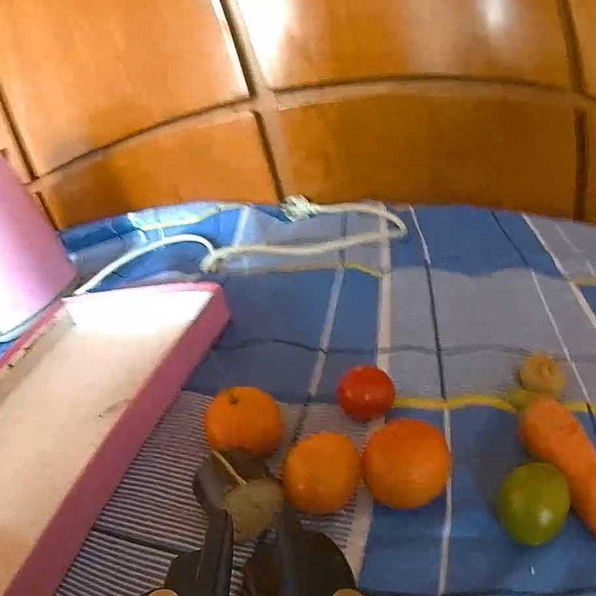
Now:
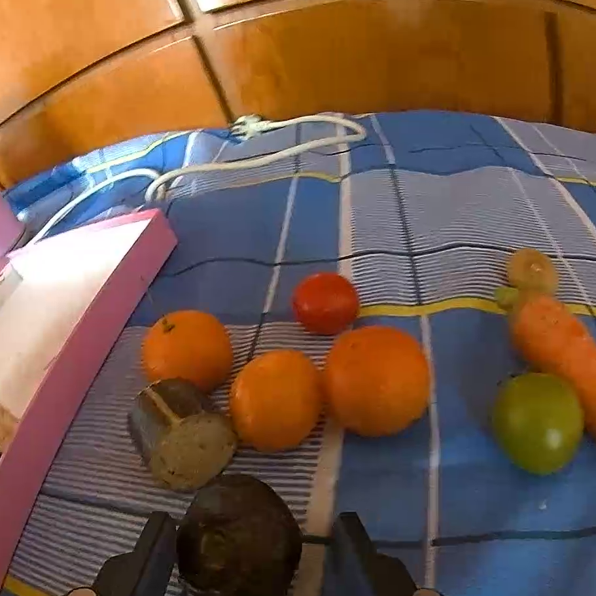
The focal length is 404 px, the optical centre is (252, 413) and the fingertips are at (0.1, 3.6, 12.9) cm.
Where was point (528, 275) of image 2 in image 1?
[538, 378]
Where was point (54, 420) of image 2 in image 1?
[115, 465]
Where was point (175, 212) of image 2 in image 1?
[230, 289]
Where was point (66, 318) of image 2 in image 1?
[122, 372]
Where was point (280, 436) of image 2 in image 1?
[324, 504]
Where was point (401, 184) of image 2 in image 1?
[434, 284]
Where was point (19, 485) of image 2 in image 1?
[79, 519]
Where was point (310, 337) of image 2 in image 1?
[350, 421]
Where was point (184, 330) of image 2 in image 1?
[246, 404]
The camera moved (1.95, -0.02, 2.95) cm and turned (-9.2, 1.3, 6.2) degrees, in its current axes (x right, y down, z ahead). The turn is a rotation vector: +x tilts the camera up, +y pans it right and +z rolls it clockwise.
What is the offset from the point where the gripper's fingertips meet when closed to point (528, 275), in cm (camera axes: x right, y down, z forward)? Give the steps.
Match in image 1: (538, 378)
Lens distortion: too large to triangulate
Depth by eye ≈ 14.9 cm
Right of the camera ≈ 13.0 cm
Down from the camera ≈ -6.5 cm
From the fingertips = (right, down, depth) - fingertips = (13.0, -6.5, 14.9) - (0.1, 3.6, 12.9) = (12.9, -10.1, 2.0) cm
Between the fingers? no
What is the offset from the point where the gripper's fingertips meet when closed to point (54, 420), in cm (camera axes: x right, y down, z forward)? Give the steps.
Match in image 1: (115, 465)
Lens distortion: too large to triangulate
Depth by eye ≈ 18.1 cm
Right of the camera ≈ -9.7 cm
Down from the camera ≈ 0.3 cm
From the fingertips = (right, down, depth) - fingertips = (-9.7, 0.3, 18.1) - (0.1, 3.6, 12.9) = (-9.8, -3.3, 5.2) cm
Between the fingers? no
